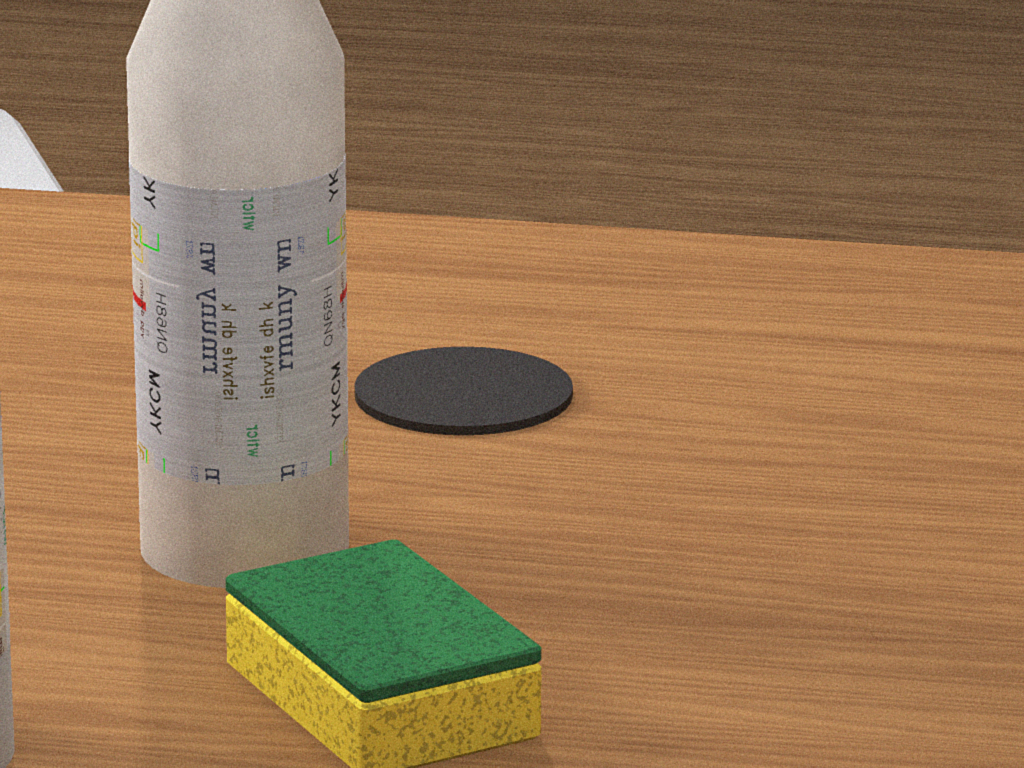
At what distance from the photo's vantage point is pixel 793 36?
461.2cm

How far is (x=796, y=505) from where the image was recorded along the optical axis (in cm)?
164.6

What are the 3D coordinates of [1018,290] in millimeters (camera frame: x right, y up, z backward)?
(214, 40, -1865)

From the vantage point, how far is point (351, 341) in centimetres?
180.5

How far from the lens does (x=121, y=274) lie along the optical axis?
1879 millimetres

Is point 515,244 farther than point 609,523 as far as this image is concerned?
Yes

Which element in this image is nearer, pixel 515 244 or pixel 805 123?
pixel 515 244

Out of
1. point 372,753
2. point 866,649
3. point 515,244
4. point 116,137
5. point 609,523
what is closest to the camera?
point 372,753

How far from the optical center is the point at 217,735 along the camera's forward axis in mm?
1461

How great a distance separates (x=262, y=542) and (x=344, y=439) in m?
0.05

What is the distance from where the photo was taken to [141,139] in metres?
1.53

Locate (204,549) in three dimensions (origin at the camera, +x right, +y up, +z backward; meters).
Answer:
(-0.109, -0.059, -1.570)

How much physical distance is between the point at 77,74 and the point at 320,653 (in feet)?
10.12

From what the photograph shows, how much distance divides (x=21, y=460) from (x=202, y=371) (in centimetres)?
16.4

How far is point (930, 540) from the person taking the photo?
1.62 metres

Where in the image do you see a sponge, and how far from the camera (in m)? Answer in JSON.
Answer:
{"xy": [383, 657], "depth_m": 1.439}

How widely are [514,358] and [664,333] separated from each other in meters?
0.07

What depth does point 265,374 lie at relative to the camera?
1.54 meters
